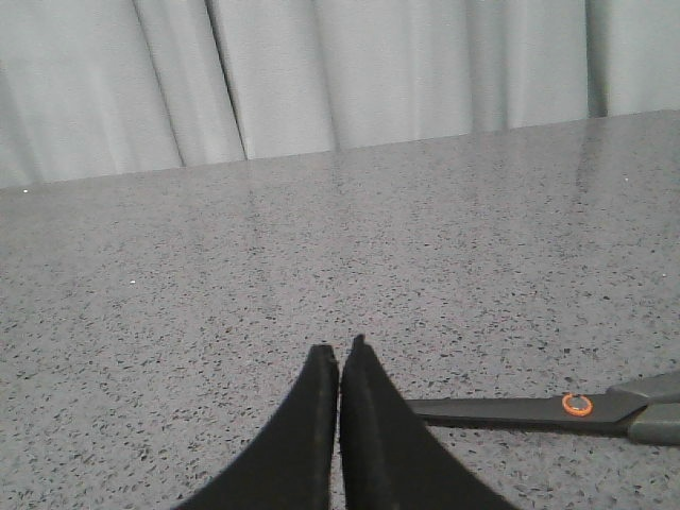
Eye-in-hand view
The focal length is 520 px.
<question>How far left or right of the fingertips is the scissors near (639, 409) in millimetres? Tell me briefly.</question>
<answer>Something like 113 mm right.</answer>
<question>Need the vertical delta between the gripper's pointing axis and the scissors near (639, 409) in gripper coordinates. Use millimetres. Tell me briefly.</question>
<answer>You need 59 mm down.</answer>
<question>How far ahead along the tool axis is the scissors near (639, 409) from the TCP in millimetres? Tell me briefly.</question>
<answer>About 63 mm.</answer>
